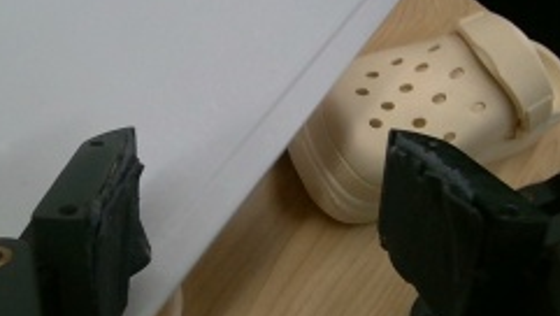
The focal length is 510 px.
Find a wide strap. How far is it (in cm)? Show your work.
Location: (500, 45)
Edge pixels: (480, 13), (545, 120)
Apparent size = √((545 - 480)² + (120 - 13)²) = 125 px
Actual size ≈ 7.9 cm
Depth = focal length × actual size / apparent size = 510 × 7.9 / 125 = 32.2 cm
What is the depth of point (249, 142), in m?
0.135
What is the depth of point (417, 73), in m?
0.320
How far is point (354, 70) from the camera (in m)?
0.319
